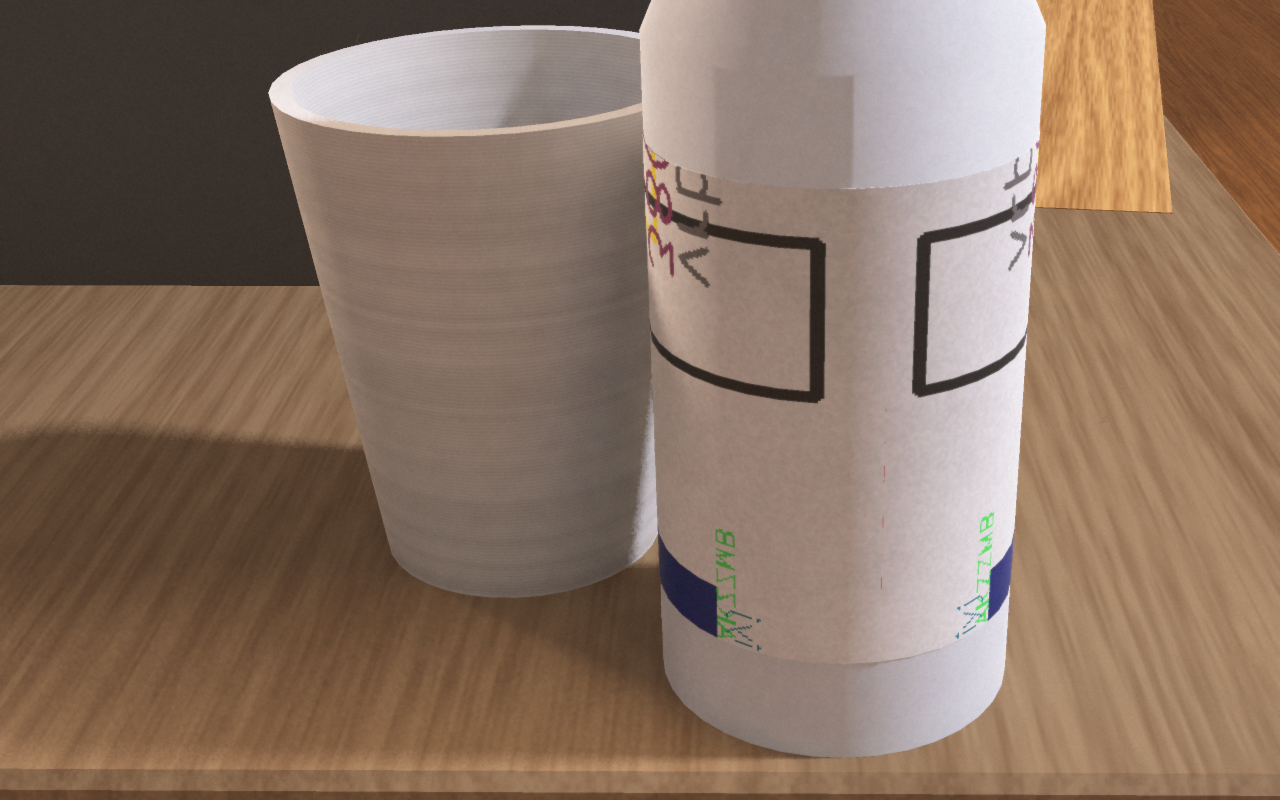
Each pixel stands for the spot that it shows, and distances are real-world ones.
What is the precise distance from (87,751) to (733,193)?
11.9 cm

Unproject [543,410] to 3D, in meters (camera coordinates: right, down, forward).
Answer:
(-0.014, 0.002, 0.247)

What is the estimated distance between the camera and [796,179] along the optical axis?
19.2cm

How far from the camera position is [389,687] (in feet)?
0.800

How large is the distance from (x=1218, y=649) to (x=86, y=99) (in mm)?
269

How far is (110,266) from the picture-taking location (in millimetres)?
397

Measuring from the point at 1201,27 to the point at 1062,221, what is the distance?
14.047ft

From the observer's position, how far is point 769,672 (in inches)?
8.74

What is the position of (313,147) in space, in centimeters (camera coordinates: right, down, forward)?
(-4.5, -3.5, 23.4)

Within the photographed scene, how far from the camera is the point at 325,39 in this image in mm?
368

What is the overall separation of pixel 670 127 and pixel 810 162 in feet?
0.064

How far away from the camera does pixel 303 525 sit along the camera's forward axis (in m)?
0.289

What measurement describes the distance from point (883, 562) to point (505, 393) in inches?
2.50

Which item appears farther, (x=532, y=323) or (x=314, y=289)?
(x=314, y=289)

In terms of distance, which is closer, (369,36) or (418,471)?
(418,471)

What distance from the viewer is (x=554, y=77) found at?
0.921ft

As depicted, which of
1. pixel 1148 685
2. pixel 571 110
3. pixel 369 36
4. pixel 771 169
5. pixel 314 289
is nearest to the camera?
pixel 771 169

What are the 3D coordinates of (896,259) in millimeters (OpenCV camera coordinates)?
(30, -16, 195)

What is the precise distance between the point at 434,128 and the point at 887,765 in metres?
0.129

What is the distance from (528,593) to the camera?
26.4 centimetres

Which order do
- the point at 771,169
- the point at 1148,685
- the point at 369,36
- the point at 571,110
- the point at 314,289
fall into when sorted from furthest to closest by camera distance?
the point at 314,289 > the point at 369,36 > the point at 571,110 > the point at 1148,685 > the point at 771,169

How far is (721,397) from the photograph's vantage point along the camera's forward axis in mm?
209
